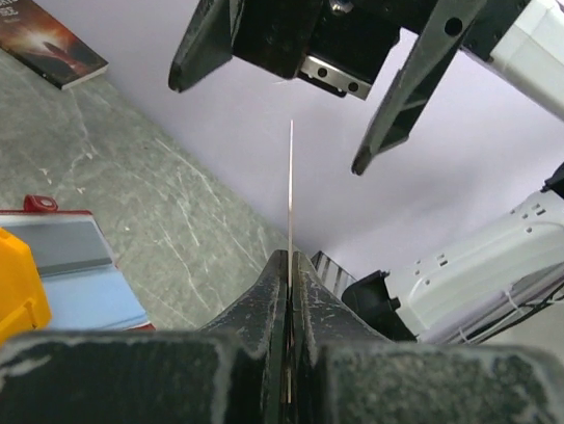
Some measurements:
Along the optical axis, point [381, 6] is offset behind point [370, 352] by 18cm.
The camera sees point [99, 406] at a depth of 3cm.
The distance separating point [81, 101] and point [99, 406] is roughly 66cm.
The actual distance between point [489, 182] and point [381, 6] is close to 53cm.
